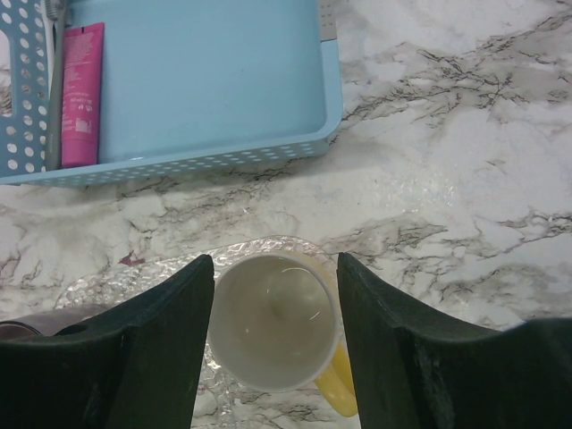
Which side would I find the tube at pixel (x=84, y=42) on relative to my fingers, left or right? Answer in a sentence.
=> Relative to the gripper, the tube at pixel (x=84, y=42) is on the left.
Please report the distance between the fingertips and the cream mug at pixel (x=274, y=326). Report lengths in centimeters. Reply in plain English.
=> Straight-line range from the fingertips to the cream mug at pixel (x=274, y=326): 15.1 centimeters.
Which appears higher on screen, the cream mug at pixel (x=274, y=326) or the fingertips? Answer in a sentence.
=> The fingertips are higher in the 2D image.
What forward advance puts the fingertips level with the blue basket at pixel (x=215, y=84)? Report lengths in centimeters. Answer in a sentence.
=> To be level with the blue basket at pixel (x=215, y=84), the gripper must still advance 22.5 centimeters.
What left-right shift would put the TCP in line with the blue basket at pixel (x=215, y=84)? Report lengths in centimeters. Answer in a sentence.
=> The side offset from the fingertips to the blue basket at pixel (x=215, y=84) works out to 6.1 centimeters to the left.
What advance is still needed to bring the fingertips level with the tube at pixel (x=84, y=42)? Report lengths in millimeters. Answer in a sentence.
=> The forward distance from the fingertips along the approach axis to the tube at pixel (x=84, y=42) is 274 millimeters.
